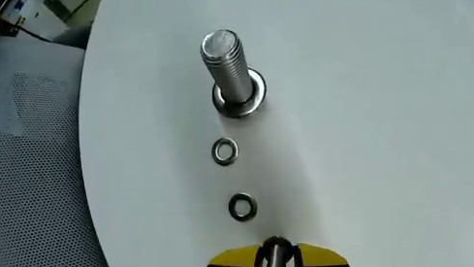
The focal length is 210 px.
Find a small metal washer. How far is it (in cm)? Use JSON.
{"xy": [225, 141], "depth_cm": 14.1}
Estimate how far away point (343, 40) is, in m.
0.149
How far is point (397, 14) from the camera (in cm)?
15.4
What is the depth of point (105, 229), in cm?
13.7
